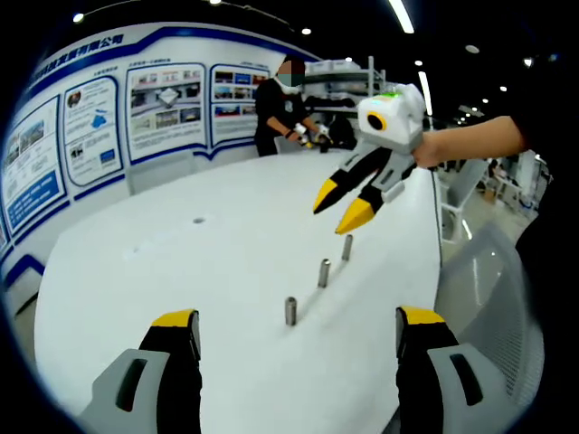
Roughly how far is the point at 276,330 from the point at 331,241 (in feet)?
0.806

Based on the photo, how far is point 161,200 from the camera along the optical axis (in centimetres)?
65.2

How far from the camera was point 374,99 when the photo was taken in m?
0.177

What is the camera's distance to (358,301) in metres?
0.285

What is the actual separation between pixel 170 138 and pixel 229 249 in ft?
6.442

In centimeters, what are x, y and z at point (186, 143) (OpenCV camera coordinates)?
(-122.1, -89.0, 180.3)

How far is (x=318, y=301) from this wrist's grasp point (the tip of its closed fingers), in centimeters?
19.0

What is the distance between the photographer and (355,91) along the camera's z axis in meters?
2.670

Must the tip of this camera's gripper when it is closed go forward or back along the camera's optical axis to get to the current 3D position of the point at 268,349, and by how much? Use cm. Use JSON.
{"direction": "forward", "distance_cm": 9.9}

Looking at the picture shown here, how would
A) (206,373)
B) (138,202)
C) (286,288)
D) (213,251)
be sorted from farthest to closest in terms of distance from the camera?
(138,202) → (213,251) → (286,288) → (206,373)

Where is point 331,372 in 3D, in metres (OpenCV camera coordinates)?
(0.047, 0.190, 0.183)

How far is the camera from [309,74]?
2.112m

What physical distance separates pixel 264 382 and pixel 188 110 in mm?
2358

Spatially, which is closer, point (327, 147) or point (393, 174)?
point (393, 174)

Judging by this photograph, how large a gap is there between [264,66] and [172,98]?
1.432 m

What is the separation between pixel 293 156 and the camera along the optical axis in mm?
1347

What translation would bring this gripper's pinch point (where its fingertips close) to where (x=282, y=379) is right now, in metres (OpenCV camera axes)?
(-0.018, 0.135, 0.061)

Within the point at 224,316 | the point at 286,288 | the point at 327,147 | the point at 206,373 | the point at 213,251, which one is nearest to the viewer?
the point at 206,373

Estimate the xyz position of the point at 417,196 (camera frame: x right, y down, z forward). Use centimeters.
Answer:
(54.6, -11.1, 72.2)

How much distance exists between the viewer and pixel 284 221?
1.685ft

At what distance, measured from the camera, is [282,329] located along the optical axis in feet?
0.799

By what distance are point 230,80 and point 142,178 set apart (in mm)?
1883

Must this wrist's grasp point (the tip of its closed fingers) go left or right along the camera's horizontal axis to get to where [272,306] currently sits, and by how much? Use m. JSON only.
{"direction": "left", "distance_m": 0.037}

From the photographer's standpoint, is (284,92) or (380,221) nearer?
(380,221)

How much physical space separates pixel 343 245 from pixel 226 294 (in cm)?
26.8

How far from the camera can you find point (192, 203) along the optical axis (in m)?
0.615

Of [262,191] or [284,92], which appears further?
[284,92]
